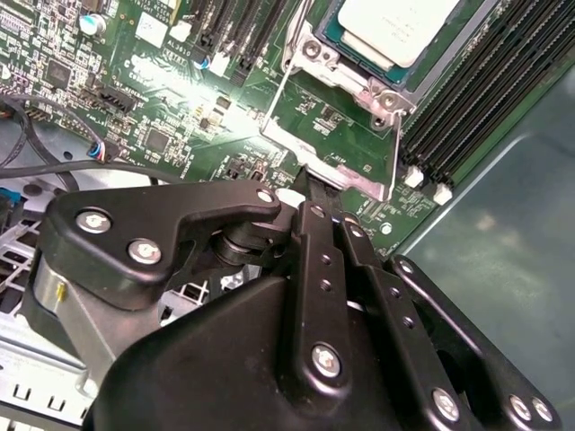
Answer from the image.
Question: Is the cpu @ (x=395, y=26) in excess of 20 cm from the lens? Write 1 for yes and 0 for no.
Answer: 0

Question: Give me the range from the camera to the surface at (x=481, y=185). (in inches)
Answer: roughly 7.7 in

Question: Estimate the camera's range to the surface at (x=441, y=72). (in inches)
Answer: roughly 6.9 in

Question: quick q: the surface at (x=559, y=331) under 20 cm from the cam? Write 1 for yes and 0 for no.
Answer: 0

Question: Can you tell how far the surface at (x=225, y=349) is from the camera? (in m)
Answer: roughly 0.064 m

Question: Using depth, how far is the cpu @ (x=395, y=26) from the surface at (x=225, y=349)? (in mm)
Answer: roughly 157 mm

